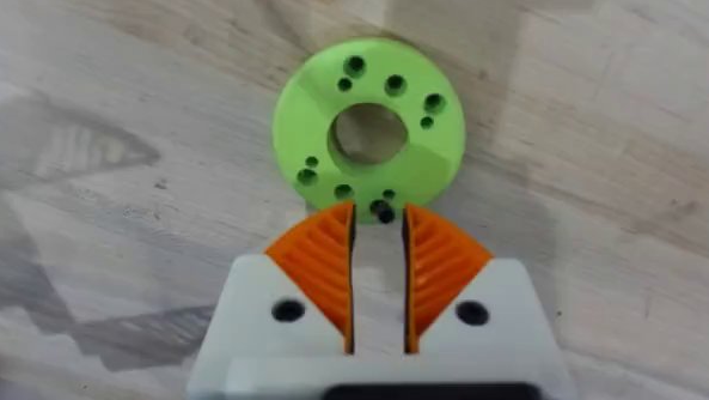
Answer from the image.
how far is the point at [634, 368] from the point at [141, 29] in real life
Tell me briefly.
About 34.4 cm apart.

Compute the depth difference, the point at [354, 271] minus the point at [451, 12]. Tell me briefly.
I'd say 6.8 cm.

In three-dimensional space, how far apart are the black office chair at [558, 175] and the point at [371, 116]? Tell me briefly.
I don't see any black office chair in this image.

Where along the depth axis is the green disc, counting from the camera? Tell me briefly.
About 21.5 cm.

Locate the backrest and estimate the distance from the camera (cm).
I don't see any backrest in this image.

